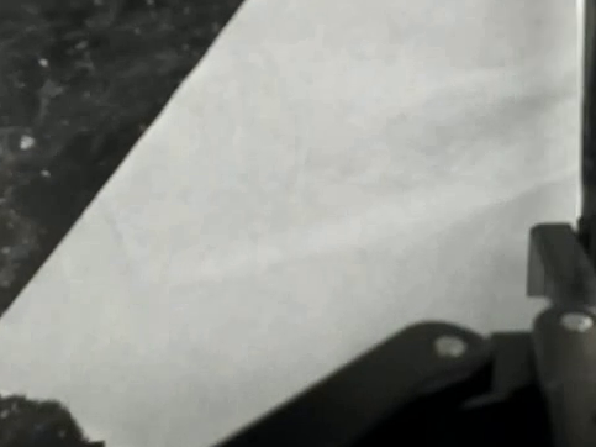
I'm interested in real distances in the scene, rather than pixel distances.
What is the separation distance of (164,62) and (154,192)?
27 mm

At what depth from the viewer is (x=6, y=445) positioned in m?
0.225

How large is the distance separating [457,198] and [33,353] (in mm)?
102

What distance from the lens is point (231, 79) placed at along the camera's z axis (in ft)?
0.591

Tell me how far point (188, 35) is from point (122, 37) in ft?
0.042

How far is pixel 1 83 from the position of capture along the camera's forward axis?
0.189 meters

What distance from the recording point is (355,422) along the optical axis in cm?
10.5

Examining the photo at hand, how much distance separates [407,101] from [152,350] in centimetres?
8.0

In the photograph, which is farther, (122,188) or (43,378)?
(43,378)

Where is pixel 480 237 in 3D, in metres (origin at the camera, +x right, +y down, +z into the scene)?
(0.038, 0.003, 0.183)

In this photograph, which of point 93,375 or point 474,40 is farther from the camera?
point 93,375

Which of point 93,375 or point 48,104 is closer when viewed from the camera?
point 48,104

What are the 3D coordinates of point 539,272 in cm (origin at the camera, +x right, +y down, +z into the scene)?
(4.2, 0.8, 15.2)

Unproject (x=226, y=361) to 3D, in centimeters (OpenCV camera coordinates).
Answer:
(-1.5, 3.0, 20.5)

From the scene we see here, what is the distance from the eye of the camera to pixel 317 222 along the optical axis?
7.42 inches

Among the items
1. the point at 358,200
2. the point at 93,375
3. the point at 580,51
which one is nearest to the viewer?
the point at 580,51

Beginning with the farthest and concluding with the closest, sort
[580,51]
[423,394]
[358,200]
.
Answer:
[358,200] > [580,51] > [423,394]

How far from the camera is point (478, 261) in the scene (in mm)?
185

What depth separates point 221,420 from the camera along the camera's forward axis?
0.212 m

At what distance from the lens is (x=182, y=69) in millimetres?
181

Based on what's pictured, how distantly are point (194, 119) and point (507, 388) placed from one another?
0.301 ft

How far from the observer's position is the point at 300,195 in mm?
187
